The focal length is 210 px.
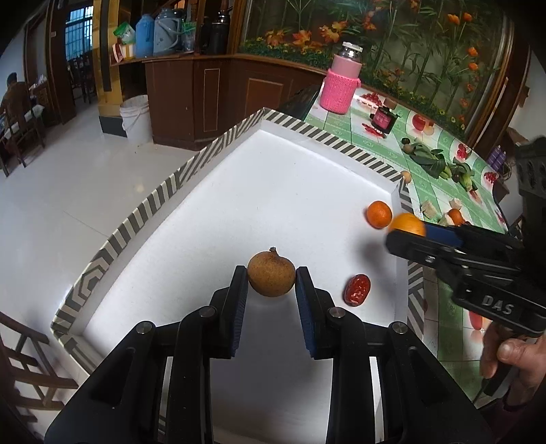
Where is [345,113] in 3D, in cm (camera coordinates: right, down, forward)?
(19.3, -28.3, 46.6)

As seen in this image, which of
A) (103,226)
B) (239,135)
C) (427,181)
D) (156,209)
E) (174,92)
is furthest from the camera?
(174,92)

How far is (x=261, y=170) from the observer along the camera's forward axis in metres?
0.228

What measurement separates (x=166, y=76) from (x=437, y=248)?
1.538 meters

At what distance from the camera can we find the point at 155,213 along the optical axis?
5.56 inches

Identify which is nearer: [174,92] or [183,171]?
[183,171]

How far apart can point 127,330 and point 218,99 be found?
1476 millimetres

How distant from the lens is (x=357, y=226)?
0.211 meters

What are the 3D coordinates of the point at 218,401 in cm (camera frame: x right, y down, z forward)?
(-3.3, 11.1, 9.4)

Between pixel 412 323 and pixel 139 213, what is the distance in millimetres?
218

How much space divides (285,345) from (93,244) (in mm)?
1257

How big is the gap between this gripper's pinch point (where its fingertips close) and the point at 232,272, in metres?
0.034

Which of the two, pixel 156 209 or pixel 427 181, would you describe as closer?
pixel 156 209

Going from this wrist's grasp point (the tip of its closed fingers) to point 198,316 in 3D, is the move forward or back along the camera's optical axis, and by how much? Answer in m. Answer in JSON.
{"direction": "back", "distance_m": 0.056}

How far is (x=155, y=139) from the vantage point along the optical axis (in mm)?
1417

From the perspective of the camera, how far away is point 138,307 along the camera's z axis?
4.52 inches

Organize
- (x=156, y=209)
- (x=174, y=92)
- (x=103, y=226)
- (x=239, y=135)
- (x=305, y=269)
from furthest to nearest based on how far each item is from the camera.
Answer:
(x=174, y=92)
(x=103, y=226)
(x=239, y=135)
(x=156, y=209)
(x=305, y=269)

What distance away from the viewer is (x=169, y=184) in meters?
0.145

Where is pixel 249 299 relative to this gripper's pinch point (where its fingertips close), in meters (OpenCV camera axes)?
(-0.014, 0.019, 0.011)

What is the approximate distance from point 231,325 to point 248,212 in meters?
0.125

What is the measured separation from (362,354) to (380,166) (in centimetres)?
26.5

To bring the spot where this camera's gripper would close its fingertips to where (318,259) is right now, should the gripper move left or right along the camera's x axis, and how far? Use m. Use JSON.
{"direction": "right", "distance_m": 0.042}

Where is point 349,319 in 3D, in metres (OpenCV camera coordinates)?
(0.031, 0.038, 0.072)

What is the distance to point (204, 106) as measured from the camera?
4.028 ft

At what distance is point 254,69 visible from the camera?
1053 mm

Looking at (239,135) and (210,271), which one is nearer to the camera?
(210,271)

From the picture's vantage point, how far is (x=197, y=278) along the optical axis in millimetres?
141
